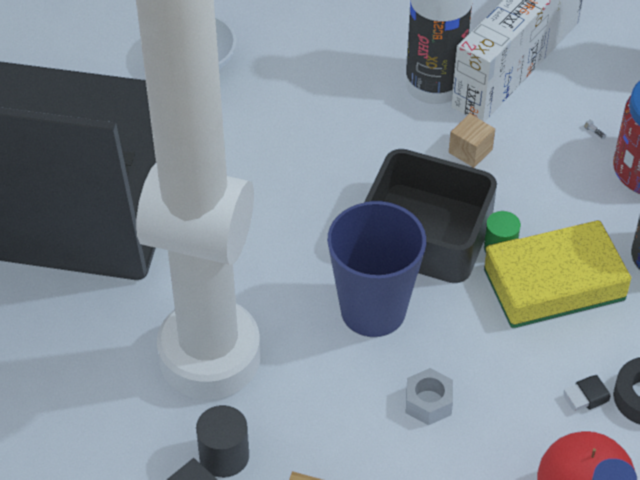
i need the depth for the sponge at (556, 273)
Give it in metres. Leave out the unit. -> 1.35
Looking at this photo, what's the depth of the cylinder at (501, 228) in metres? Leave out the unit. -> 1.38
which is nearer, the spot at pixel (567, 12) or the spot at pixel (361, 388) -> spot at pixel (361, 388)
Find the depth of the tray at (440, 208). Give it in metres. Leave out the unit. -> 1.44
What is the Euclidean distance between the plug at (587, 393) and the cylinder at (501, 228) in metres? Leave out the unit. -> 0.17
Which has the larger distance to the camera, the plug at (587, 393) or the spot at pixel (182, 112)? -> plug at (587, 393)
